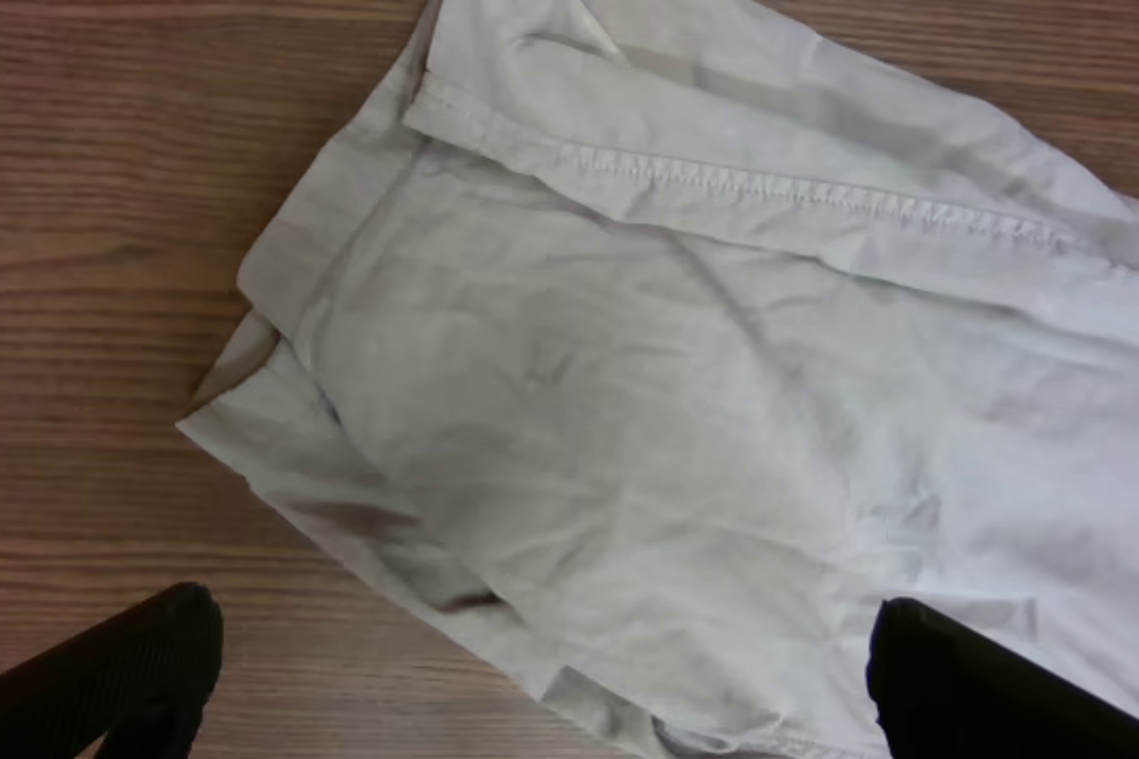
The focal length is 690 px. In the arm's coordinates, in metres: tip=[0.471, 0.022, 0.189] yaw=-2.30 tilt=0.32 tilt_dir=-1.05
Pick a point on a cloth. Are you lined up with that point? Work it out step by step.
Cloth: at (741, 365)
Where the gripper would land: (499, 390)
Error right in the picture ≈ 0.103 m
Error up in the picture ≈ 0.010 m
Picture right, in the arm's axes = (cos(yaw), sin(yaw)) = (cos(-2.30), sin(-2.30)) = (-0.666, -0.746)
Picture up, in the arm's axes = (-sin(yaw), cos(yaw)) = (0.746, -0.666)
Move = error right * picture right + error up * picture up = 0.103 * (-0.666, -0.746) + 0.010 * (0.746, -0.666) = (-0.061, -0.083) m
New position = tip + move = (0.471, 0.022) + (-0.061, -0.083) = (0.410, -0.061) m
Distance to move = sqrt((-0.061)^2 + (-0.083)^2) = 0.103 m
Lined up (within 0.02 m)? 0.103 >= 0.02, so no
